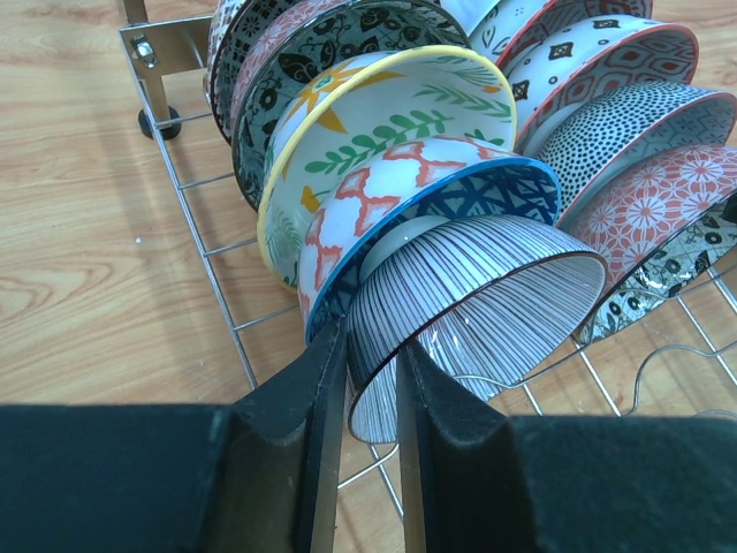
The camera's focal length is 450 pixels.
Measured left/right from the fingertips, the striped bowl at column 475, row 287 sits 1.1 in to the right.
